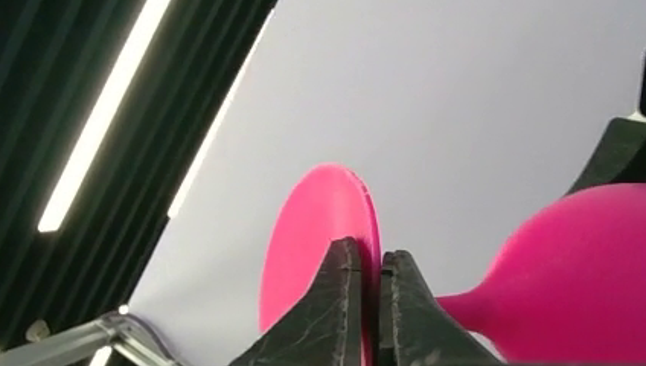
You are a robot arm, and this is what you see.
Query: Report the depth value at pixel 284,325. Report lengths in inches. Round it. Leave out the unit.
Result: 4
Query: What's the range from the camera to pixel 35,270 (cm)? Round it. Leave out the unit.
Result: 265
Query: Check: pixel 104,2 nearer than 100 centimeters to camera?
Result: No.
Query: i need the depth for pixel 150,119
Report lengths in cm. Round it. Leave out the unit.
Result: 275
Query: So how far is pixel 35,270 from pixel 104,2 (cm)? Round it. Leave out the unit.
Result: 111
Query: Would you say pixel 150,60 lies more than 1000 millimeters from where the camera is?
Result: Yes.
